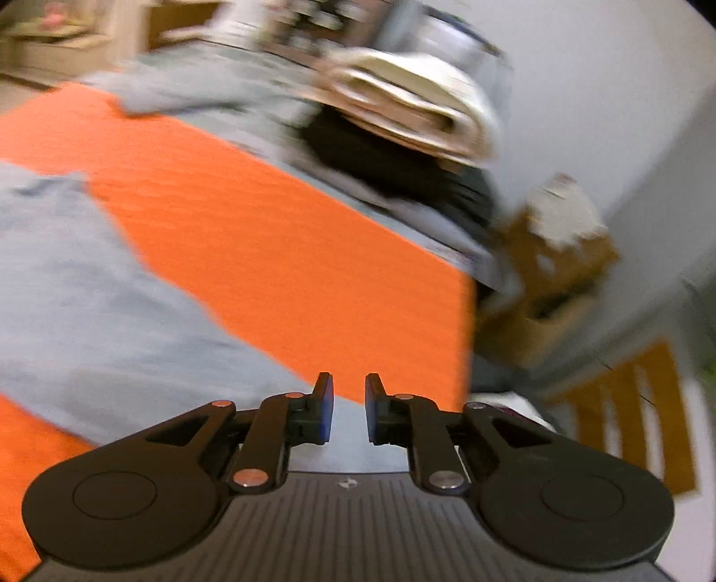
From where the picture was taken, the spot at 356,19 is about 60.2cm away.
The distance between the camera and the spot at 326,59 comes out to 30.5cm.
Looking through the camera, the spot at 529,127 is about 86.1cm away.
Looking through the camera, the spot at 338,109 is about 36.6cm away.
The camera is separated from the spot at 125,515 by 3.8cm.
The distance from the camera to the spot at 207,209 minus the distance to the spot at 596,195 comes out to -62.3cm.
